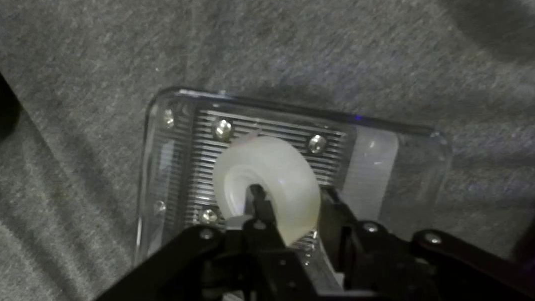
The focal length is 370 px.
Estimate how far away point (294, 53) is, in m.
0.180
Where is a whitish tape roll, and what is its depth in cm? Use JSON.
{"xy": [260, 161], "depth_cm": 16.8}
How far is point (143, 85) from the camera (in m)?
0.191
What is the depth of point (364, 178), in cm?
18.9
